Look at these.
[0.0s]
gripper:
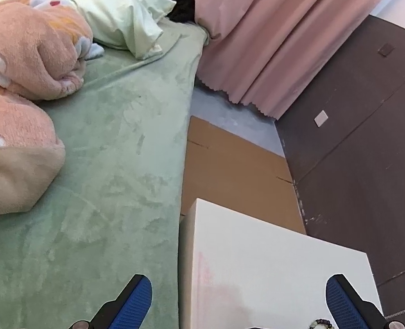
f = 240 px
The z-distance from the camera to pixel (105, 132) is fourteen inches.
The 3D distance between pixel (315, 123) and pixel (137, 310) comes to fifty-nine inches.
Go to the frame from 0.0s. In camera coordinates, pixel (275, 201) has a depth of forty-six inches.
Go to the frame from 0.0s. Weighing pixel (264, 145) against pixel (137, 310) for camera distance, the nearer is pixel (137, 310).
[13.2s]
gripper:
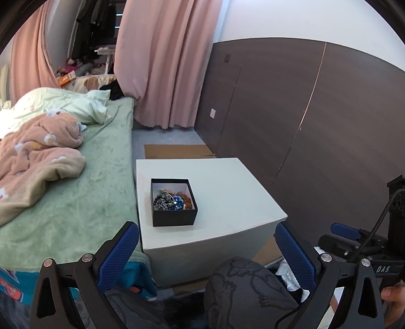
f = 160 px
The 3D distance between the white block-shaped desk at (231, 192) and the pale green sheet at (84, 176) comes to nineteen inches.
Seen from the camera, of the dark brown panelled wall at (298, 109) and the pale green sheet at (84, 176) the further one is the dark brown panelled wall.
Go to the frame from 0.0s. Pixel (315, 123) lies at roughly fifty-four inches from the camera.
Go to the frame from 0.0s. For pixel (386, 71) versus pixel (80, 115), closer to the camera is pixel (80, 115).
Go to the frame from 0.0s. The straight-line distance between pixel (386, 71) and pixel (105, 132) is fifty-two inches.
